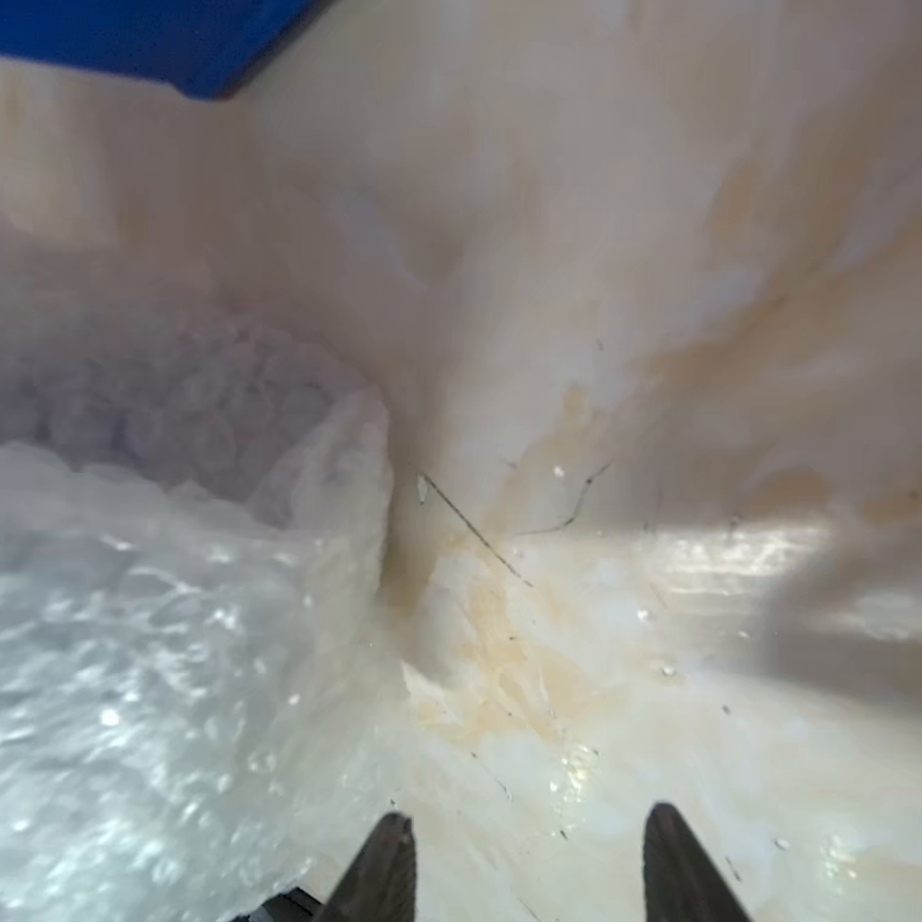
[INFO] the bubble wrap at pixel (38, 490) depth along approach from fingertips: 1.5 cm
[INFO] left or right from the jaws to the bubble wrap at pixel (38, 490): left
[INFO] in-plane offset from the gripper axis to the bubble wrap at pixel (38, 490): left 7.1 cm, then up 5.1 cm
